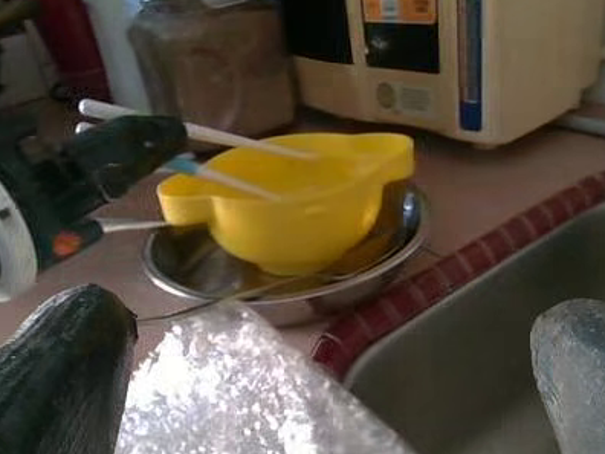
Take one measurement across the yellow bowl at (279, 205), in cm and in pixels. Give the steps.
True size ≈ 11.8 cm
Edge pixels: (163, 211), (381, 200)
Size in pixels = √((381 − 163)² + (211 − 200)²) = 218 px
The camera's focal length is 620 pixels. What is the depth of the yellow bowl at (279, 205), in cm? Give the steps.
Depth = focal length × true size / size in pixels = 620 × 11.8 / 218 = 33.6 cm
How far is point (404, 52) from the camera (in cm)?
43.2
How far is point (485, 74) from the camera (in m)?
0.39
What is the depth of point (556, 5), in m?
0.40
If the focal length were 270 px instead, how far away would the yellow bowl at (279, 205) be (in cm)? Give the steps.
Depth = focal length × true size / size in pixels = 270 × 11.8 / 218 = 14.6 cm
